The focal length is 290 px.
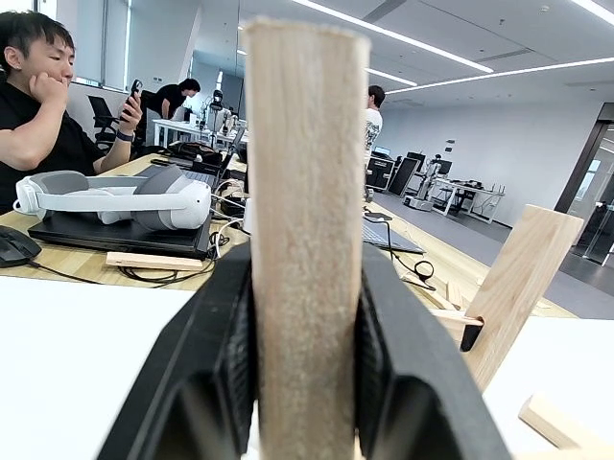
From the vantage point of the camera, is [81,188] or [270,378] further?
[81,188]

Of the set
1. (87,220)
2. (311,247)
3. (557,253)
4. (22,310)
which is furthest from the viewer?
(87,220)

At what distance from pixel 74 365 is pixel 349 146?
0.34 metres

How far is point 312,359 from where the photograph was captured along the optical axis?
6.4 centimetres

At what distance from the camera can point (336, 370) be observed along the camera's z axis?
6.4cm

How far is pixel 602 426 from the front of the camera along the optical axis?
0.34 m

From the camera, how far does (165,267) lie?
18.00 inches

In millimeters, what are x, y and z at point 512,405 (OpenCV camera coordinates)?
(248, 202, 348)

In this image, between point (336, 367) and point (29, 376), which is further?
point (29, 376)

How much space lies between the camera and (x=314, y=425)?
0.07 m

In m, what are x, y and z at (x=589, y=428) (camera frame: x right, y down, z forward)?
(0.336, 0.226, 0.337)

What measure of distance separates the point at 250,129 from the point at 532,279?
0.23 metres

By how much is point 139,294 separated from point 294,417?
0.39m

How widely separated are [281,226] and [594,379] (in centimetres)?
62.3

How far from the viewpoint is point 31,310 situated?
1.046 feet

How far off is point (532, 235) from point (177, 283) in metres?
0.43

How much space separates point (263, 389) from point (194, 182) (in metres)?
0.56

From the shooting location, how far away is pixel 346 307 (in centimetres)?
6.3

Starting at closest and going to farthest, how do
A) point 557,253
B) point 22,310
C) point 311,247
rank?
1. point 311,247
2. point 557,253
3. point 22,310

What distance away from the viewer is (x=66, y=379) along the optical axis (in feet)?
0.84

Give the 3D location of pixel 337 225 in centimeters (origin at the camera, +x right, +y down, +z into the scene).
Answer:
(0.7, -0.3, 6.1)

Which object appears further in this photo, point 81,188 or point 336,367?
point 81,188

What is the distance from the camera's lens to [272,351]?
65mm
